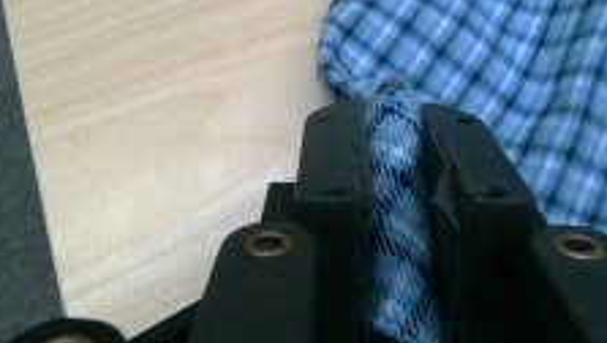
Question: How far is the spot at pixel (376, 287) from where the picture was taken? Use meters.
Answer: 0.089

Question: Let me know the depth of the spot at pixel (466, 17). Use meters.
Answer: 0.149

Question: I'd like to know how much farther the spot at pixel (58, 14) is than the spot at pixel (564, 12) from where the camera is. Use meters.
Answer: 0.026

